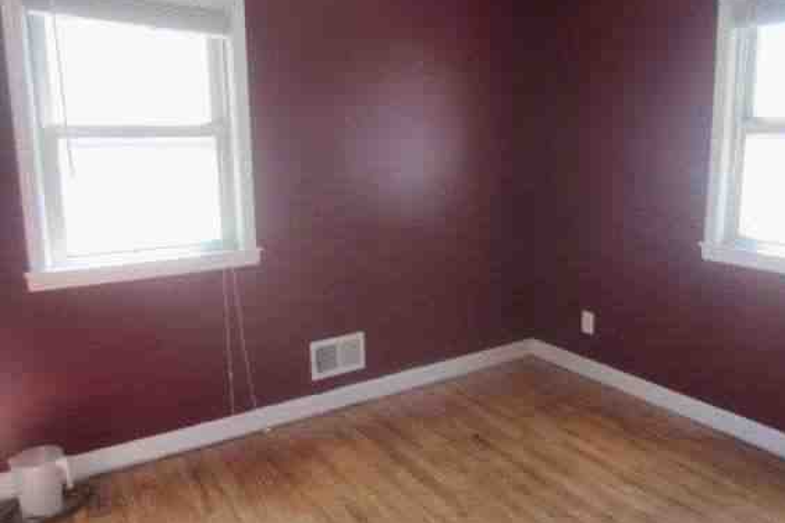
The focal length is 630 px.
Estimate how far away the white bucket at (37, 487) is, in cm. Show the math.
Edges: (34, 446), (50, 517)
Physical size ≈ 27.7 cm
Size in the image = √((50 − 34)² + (517 − 446)²) = 73 px
Distance from the camera = focal length × physical size ÷ size in the image = 630 × 27.7 ÷ 73 = 239.1 cm
